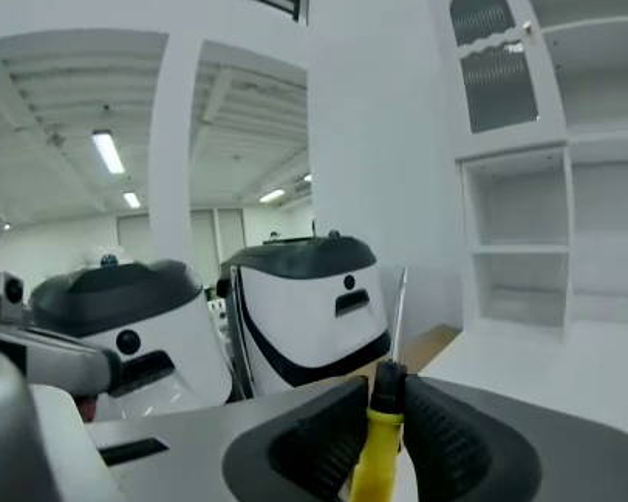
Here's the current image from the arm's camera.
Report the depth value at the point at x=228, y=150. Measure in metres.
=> About 3.88 m
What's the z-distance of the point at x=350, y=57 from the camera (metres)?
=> About 1.29 m
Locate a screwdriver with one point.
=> x=372, y=468
